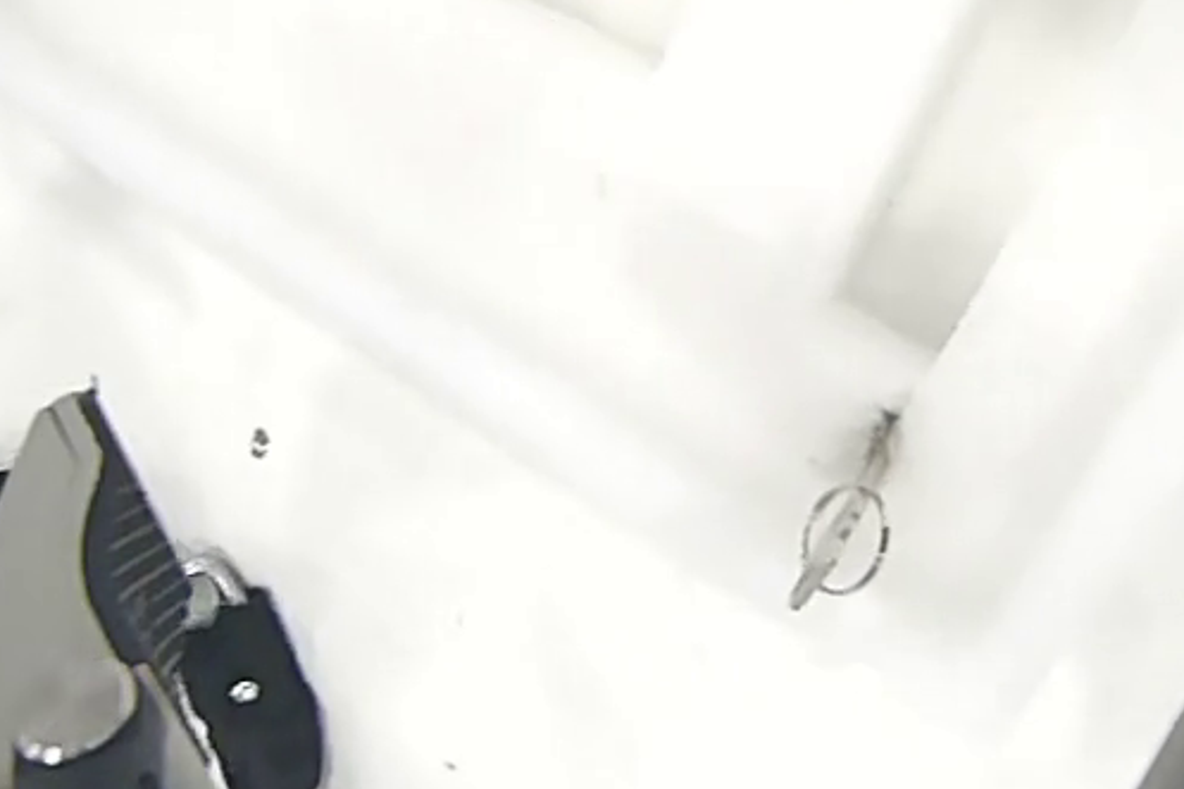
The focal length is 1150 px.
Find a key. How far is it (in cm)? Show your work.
Location: (837, 537)
Edge pixels: (831, 596), (874, 420)
Apparent size = √((874 - 831)² + (596 - 420)²) = 181 px
Physical size ≈ 3.7 cm
Distance = focal length · physical size / apparent size = 1150 · 3.7 / 181 = 23.5 cm
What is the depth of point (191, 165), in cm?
25.7
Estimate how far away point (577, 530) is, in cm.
28.6
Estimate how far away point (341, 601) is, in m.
0.321
